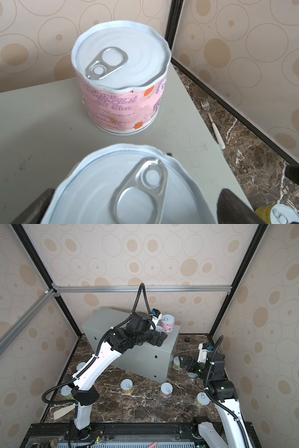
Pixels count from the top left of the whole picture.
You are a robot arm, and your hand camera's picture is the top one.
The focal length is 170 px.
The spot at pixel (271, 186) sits 51.0 cm from the camera.
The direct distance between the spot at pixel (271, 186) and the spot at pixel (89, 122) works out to 55.1 cm.
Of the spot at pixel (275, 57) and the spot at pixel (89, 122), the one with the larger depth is the spot at pixel (275, 57).
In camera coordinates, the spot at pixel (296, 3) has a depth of 40.7 cm.
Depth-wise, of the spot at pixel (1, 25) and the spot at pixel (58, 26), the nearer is the spot at pixel (1, 25).
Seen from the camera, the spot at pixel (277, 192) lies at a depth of 50.4 cm.
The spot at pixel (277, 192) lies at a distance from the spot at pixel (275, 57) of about 34.4 cm.
